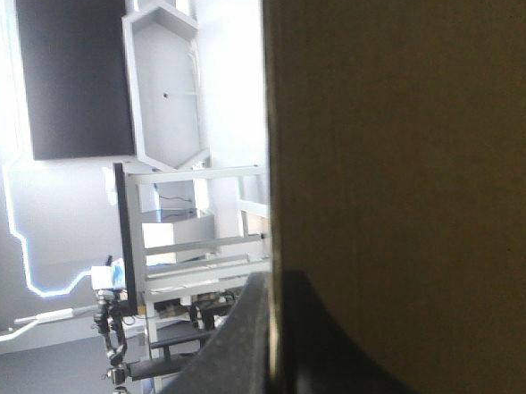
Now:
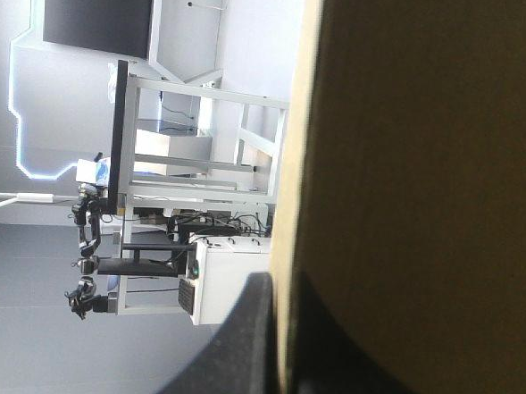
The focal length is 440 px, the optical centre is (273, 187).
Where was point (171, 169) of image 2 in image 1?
[180, 255]
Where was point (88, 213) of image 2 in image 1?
[110, 319]
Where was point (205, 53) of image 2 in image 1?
[190, 137]
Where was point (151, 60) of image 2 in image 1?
[140, 155]
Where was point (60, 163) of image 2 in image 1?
[71, 275]
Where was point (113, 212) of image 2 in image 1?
[135, 312]
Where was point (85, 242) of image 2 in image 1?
[112, 350]
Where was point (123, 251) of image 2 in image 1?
[152, 351]
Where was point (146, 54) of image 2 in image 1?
[134, 151]
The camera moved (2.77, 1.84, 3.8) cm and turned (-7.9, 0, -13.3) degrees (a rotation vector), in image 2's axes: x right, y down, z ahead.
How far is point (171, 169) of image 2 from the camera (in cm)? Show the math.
Match in image 1: (180, 255)
Lens distortion: small
Corrected for the turn = (180, 255) rotated by (7.9, 0, 13.3) degrees = (175, 171)
Disparity in x = 175 - 171 = 4 px, too small to triangulate
Depth ~ 360.9 cm
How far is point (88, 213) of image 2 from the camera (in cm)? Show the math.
Match in image 1: (110, 319)
Lens distortion: small
Corrected for the turn = (110, 319) rotated by (7.9, 0, 13.3) degrees = (96, 216)
Disparity in x = 96 - 88 = 8 px, too small to triangulate
Depth ~ 268.7 cm
